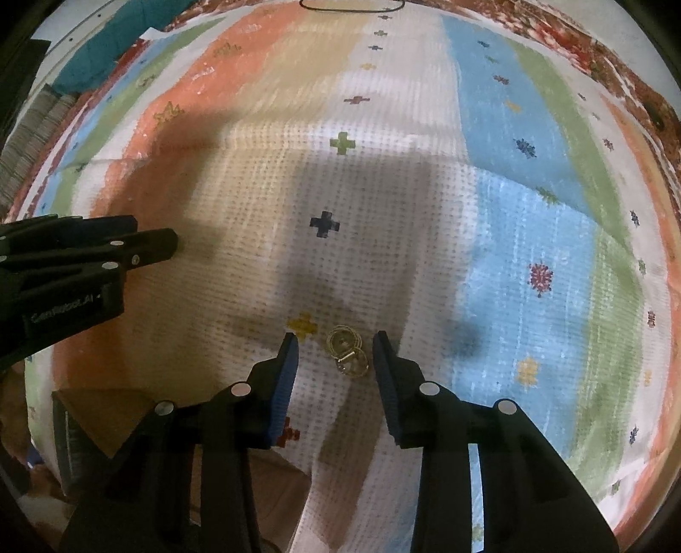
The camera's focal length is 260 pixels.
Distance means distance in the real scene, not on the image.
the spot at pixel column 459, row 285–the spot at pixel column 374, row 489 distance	5 in
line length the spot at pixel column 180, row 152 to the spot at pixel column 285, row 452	9 in
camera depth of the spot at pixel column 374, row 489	4 in
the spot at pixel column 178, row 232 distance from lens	6 in
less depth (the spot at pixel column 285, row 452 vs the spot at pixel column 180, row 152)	the spot at pixel column 285, row 452
